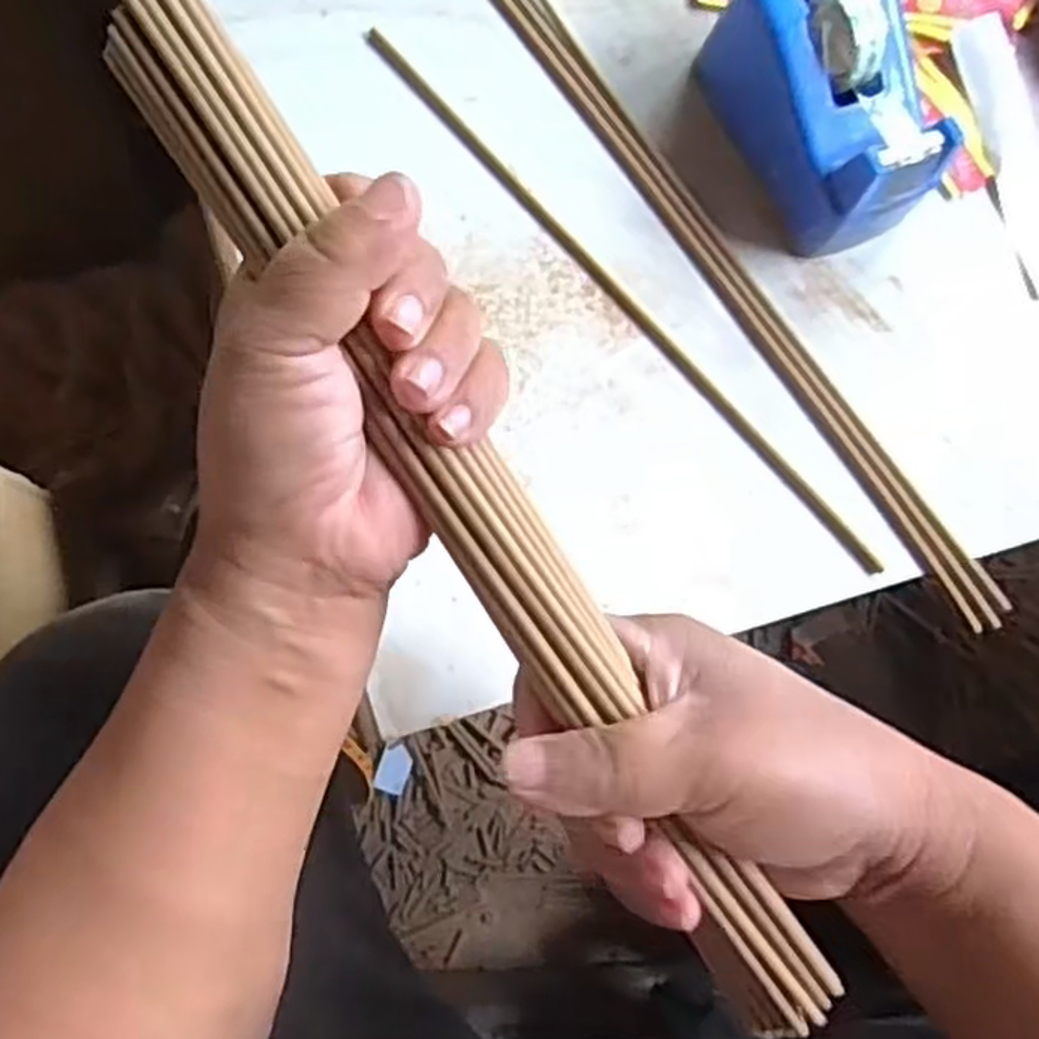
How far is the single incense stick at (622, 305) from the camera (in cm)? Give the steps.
Opposite edges: (369, 31), (879, 572)
Real span: about 29.1 cm
Apparent span = sqrt((879 - 369)^2 + (572 - 31)^2) = 743 px
Focal length: about 950 px
Depth = focal length * real span / apparent span = 950 * 29.1 / 743 = 37.2 cm
